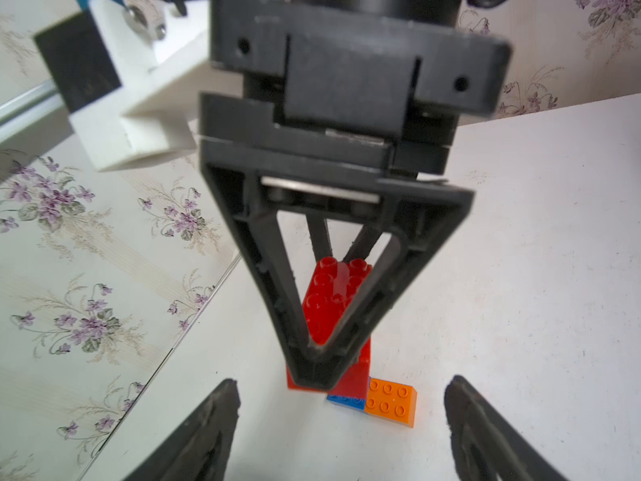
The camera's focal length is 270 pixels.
Give the straight-line distance between the orange brick near x=392, y=398 and the tool tip. 9 inches
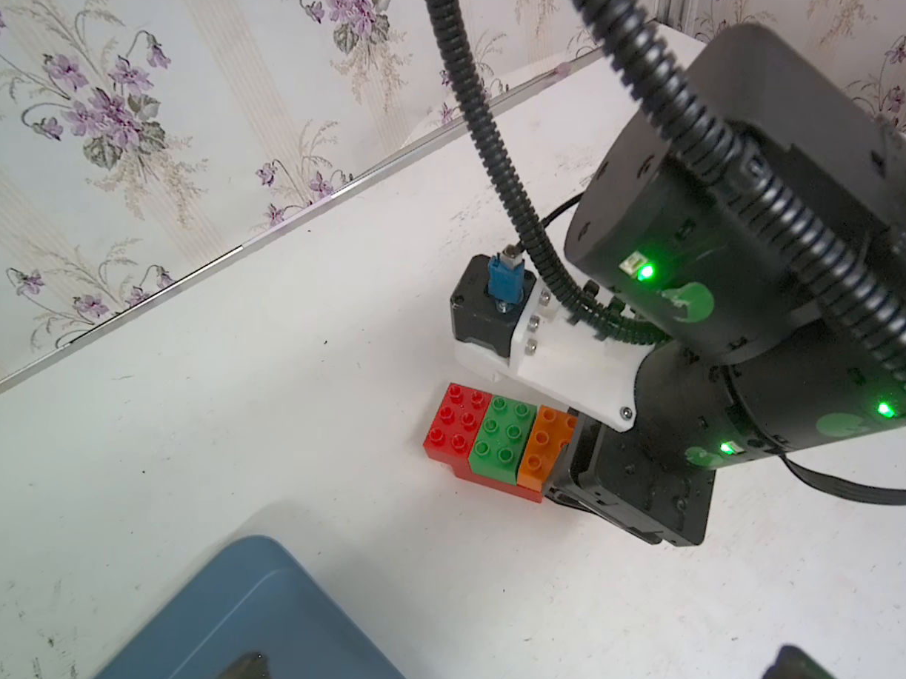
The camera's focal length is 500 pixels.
Give the straight-line distance between the orange brick near x=553, y=429 and the tool tip. 9 inches
